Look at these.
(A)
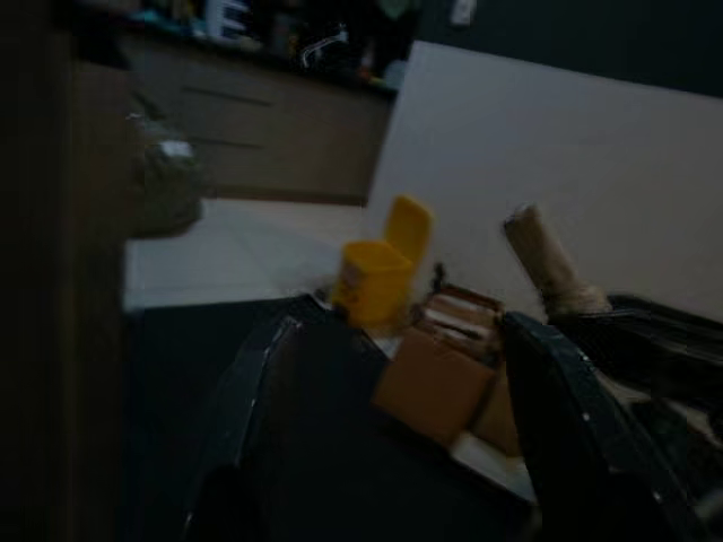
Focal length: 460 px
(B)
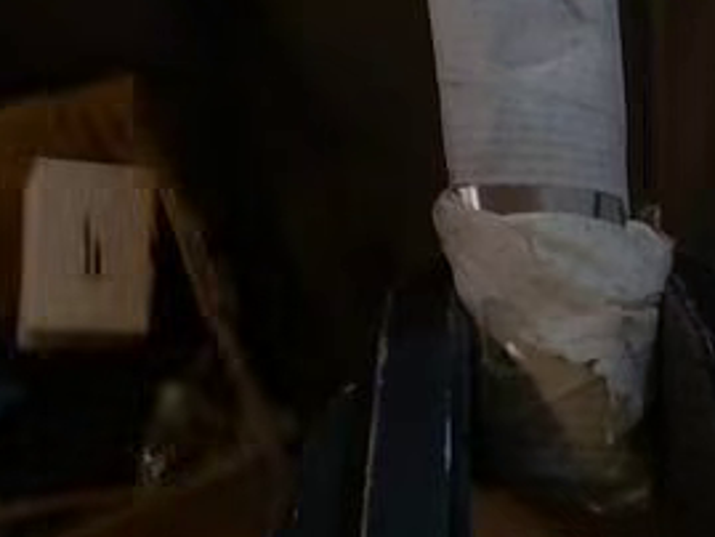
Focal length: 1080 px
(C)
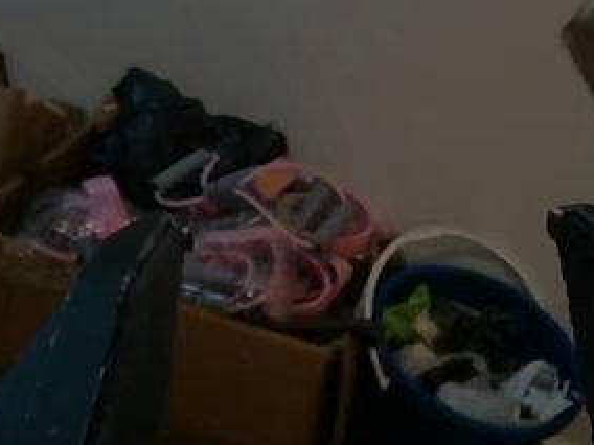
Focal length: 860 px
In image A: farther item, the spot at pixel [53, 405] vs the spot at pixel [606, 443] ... The spot at pixel [53, 405]
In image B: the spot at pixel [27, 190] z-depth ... 61cm
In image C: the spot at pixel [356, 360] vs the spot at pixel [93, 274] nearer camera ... The spot at pixel [93, 274]
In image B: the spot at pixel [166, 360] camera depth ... 61cm
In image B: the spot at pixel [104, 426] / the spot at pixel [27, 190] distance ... 14cm
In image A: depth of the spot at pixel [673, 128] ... 91cm
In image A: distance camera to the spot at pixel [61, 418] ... 52cm
